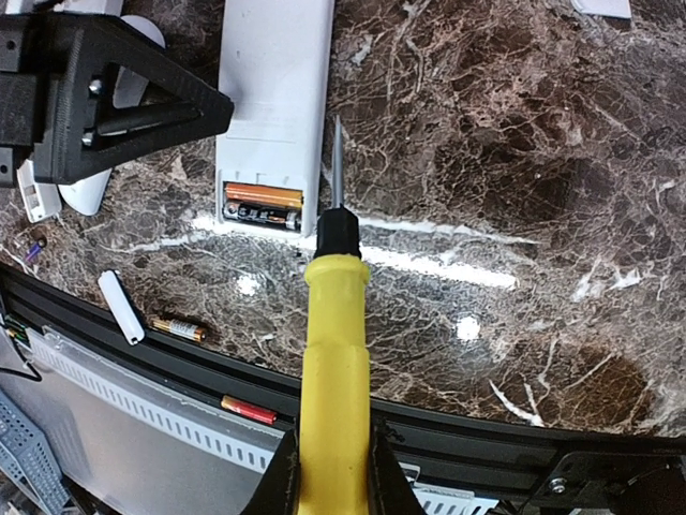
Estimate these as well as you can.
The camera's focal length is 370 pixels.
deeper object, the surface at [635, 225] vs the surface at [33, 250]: surface at [33, 250]
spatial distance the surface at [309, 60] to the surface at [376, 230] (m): 0.088
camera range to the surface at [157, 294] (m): 0.245
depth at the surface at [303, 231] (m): 0.183
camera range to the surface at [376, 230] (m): 0.184
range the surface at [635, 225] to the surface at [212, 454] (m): 0.364
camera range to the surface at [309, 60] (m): 0.146
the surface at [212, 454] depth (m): 0.294
